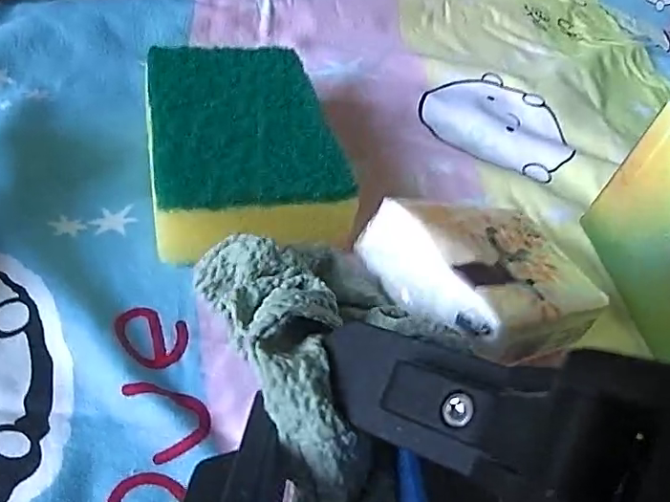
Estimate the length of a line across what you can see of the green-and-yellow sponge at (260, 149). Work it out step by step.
Actual span: about 6.2 cm
Edges: (149, 157), (340, 145)
Span in the image = sqrt((340 - 149)^2 + (157 - 145)^2) = 191 px
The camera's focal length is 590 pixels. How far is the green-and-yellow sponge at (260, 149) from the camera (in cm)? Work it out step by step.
Depth = focal length * actual span / span in the image = 590 * 6.2 / 191 = 19.2 cm
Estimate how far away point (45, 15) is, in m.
0.23
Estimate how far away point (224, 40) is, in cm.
26.8
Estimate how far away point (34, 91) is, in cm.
21.3
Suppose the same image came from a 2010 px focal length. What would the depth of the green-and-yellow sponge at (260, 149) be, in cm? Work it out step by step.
Depth = focal length * actual span / span in the image = 2010 * 6.2 / 191 = 65.2 cm
